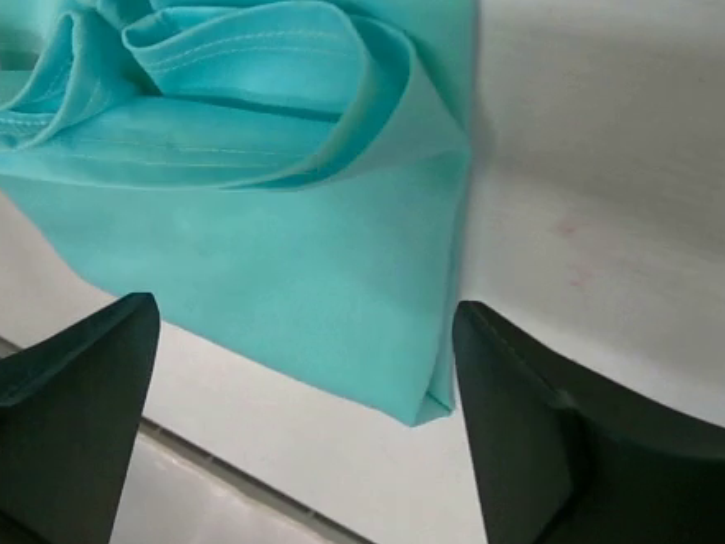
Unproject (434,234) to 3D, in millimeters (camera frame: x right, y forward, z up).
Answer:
(24, 219, 13)

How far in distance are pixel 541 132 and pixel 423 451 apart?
19.3cm

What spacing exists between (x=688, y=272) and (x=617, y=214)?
0.086 ft

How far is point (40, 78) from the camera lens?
0.21 m

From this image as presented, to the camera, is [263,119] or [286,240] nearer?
[263,119]

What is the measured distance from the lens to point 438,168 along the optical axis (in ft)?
0.65

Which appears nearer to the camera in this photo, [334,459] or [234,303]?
[234,303]

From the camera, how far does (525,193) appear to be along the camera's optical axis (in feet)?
0.65

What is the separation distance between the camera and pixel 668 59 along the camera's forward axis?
15.3 cm

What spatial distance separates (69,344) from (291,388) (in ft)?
0.82

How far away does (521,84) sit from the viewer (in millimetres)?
175

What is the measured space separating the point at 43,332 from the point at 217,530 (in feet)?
0.78

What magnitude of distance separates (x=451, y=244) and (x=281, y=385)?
0.551ft

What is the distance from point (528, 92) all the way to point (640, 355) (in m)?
0.10

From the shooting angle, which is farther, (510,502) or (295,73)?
(295,73)

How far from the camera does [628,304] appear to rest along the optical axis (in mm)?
206

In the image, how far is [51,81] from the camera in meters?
0.21

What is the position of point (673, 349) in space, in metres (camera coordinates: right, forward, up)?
(0.098, 0.209, -0.024)

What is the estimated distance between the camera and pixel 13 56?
0.28 m

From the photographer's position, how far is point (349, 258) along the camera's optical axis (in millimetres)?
249

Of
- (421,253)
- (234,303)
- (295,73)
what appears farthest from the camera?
(234,303)

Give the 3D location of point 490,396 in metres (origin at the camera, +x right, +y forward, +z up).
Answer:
(0.023, 0.119, -0.023)

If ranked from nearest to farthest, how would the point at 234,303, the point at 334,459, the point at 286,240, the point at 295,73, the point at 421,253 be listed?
the point at 295,73, the point at 421,253, the point at 286,240, the point at 234,303, the point at 334,459
